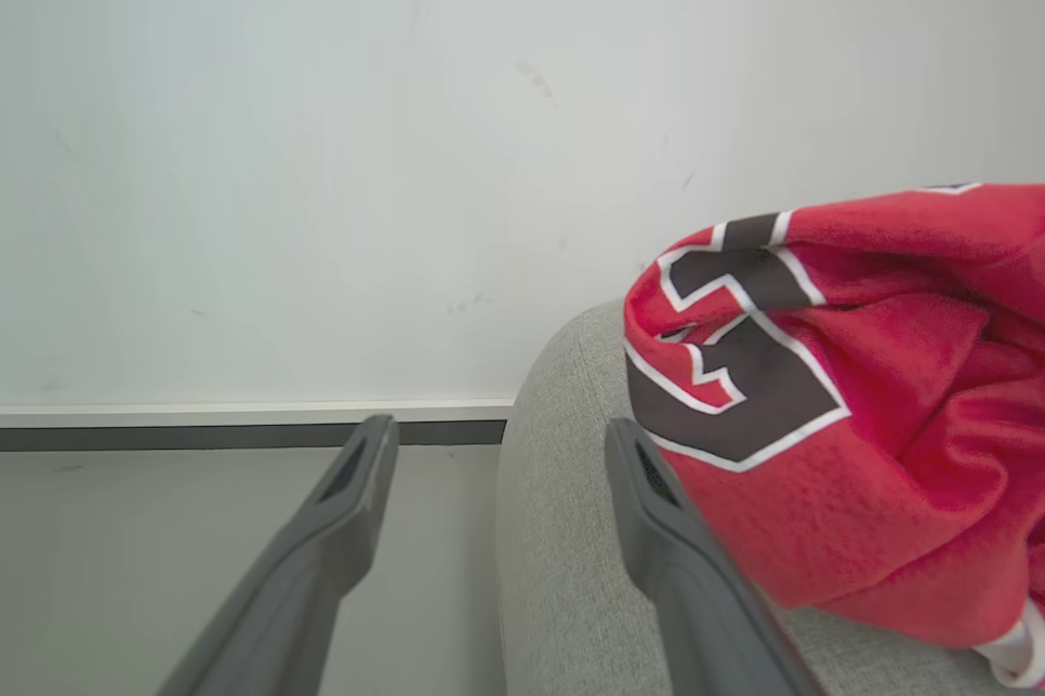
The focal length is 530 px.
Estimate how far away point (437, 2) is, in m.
0.418
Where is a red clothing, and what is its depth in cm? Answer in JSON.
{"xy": [914, 352], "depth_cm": 11.5}
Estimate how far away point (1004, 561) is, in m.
0.108
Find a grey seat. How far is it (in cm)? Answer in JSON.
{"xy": [914, 690], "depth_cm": 13.8}
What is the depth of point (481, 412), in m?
0.661
